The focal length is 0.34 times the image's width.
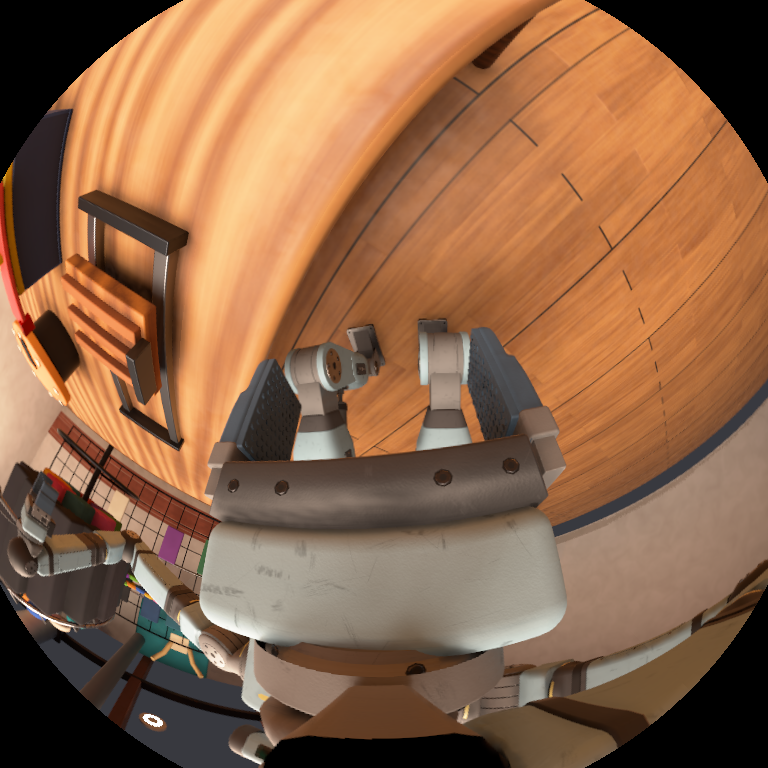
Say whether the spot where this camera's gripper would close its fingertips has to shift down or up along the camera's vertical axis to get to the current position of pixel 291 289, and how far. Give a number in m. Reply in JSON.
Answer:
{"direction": "up", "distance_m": 0.080}

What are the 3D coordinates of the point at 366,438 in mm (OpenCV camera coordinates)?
(-117, 365, 1721)

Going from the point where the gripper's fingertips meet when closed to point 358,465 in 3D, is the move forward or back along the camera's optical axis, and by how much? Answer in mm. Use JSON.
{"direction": "back", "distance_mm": 65}

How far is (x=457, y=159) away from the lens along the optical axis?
60.3 cm

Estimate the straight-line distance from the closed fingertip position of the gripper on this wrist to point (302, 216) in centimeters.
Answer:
13.7

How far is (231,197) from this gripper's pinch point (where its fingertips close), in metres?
0.188

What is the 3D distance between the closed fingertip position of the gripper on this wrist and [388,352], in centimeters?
108.1

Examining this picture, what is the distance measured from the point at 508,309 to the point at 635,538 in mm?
5392

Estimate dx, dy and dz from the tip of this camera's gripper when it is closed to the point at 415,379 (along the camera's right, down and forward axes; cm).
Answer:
(16.2, -1.6, 117.4)

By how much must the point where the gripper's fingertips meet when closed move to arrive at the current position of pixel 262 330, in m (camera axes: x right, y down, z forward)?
(-0.120, -0.048, 0.113)

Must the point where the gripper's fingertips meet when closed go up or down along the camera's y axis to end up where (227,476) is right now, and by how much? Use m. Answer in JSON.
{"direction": "down", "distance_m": 0.036}

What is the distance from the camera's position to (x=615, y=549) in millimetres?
2792

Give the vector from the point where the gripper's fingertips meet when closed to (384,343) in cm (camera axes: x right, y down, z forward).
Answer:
(0.6, -17.6, 103.7)

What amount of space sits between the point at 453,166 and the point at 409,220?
0.254 m

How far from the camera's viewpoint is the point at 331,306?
105.6cm

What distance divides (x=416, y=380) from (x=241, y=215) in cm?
118.9

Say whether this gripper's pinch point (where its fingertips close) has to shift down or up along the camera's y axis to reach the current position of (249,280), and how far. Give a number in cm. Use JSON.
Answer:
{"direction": "up", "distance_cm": 8.8}

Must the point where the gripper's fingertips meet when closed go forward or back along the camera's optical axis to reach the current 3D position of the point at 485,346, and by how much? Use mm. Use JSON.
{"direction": "back", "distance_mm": 29}

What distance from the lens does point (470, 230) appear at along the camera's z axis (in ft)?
2.550

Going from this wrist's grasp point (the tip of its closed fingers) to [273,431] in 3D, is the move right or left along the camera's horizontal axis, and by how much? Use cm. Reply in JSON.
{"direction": "left", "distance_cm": 4.7}
